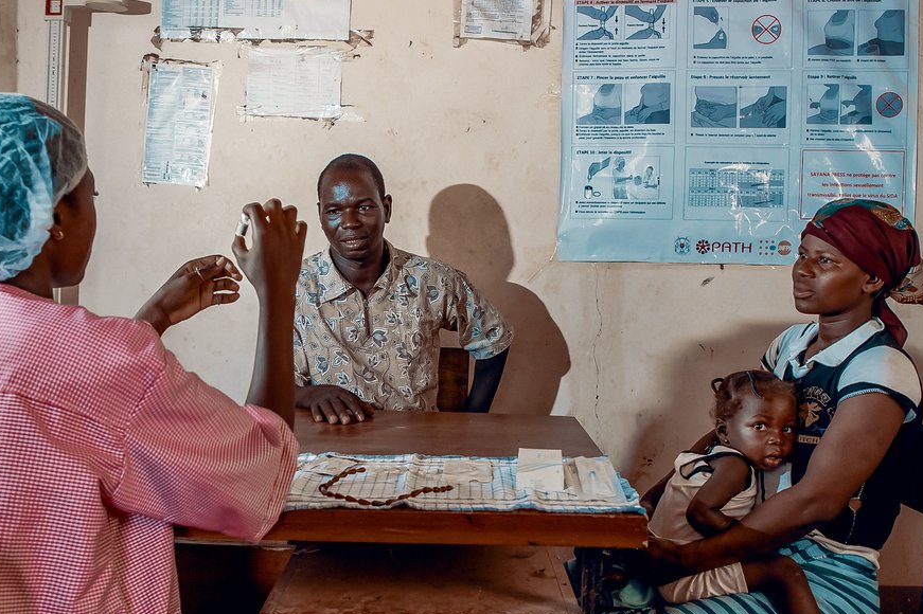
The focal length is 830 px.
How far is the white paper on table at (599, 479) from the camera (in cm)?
164.0
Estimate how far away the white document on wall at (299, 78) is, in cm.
333.8
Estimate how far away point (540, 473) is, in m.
1.696
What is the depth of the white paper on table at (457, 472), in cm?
170.9
